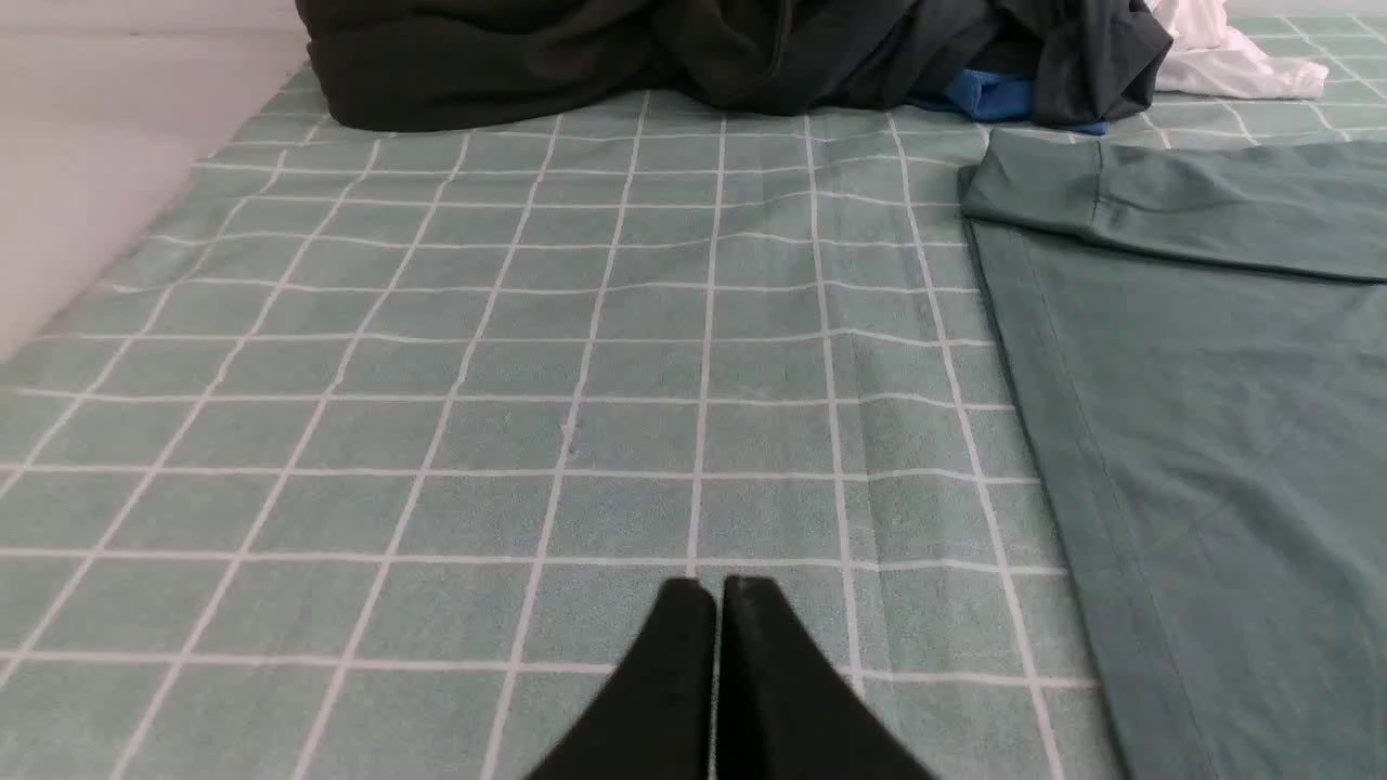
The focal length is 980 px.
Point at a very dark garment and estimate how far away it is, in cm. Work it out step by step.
Position in the image: (426, 63)
Endpoints: (313, 65), (1157, 65)
Apparent size = 1157 − 313 = 844 px
Actual size ≈ 47.1 cm
Distance = focal length × actual size ÷ apparent size = 980 × 47.1 ÷ 844 = 54.7 cm
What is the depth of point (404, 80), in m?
0.552
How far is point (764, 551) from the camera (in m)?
0.303
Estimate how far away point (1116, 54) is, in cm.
52.3
